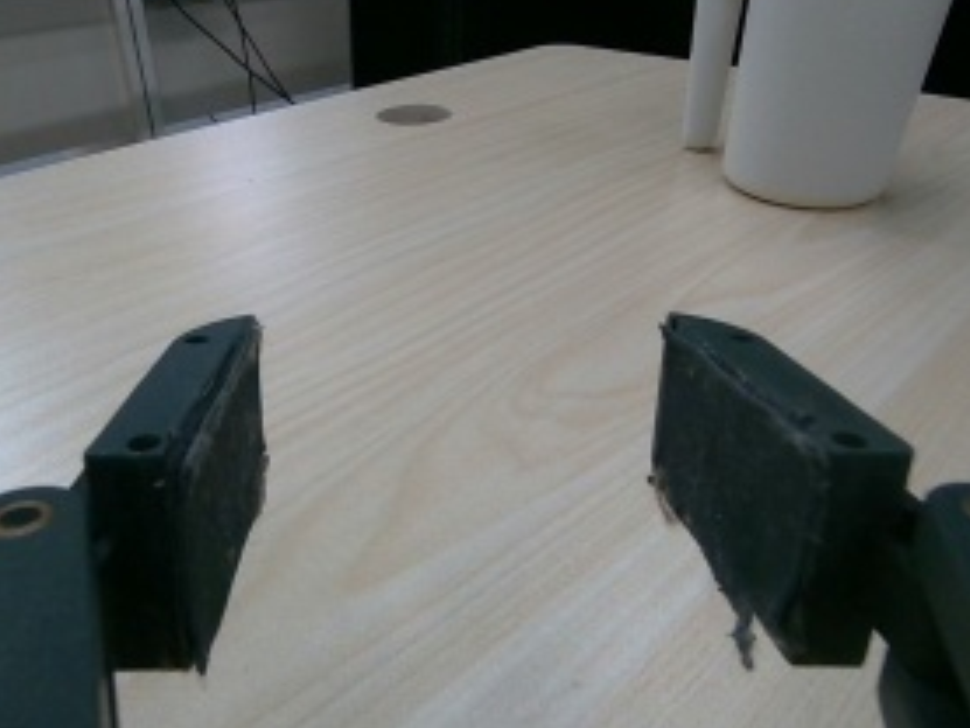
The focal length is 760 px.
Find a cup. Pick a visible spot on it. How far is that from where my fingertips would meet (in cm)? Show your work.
Where the fingertips would meet: at (467, 366), depth ≈ 11.4 cm
Cup: at (849, 8), depth ≈ 28.4 cm
Ahead = object depth - fingertip depth = 28.4 - 11.4 = 17.0 cm
Right of the fingertips ≈ 15.8 cm
Down from the fingertips ≈ -12.3 cm
Distance = √(ahead² + right² + down²) = √(17.0² + 15.8² + (-12.3)²) = 26.3 cm
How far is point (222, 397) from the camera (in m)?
0.083
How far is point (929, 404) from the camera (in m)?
0.211
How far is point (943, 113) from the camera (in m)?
0.447
